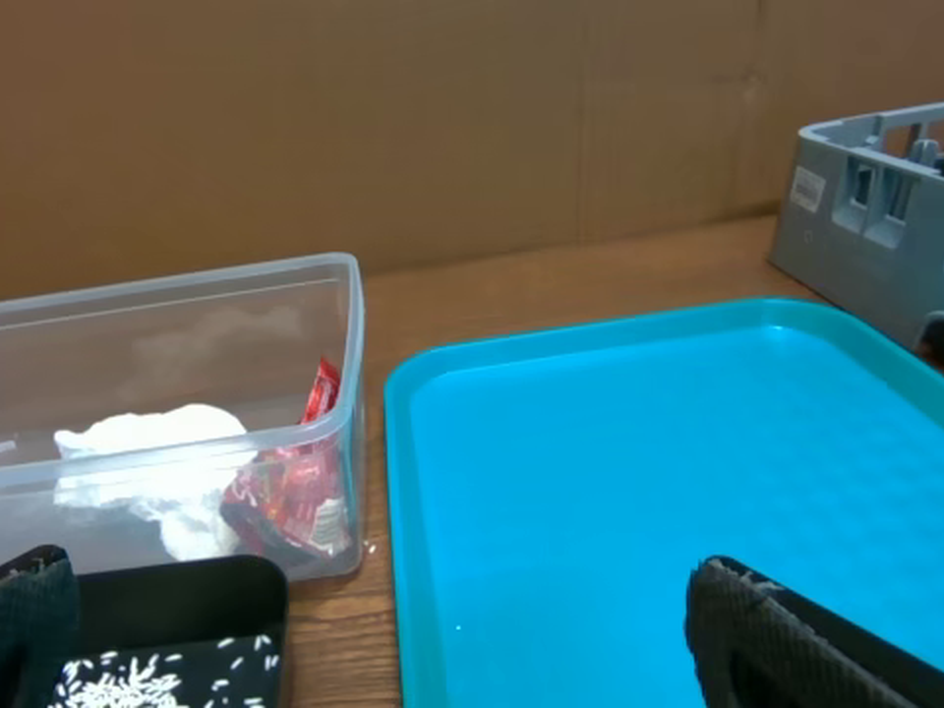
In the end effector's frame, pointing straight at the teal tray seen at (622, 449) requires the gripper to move down.
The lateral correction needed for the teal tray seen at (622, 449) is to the right.
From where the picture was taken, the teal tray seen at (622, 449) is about 35 cm away.
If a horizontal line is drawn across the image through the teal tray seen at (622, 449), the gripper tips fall below it.
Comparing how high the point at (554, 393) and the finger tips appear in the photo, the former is higher.
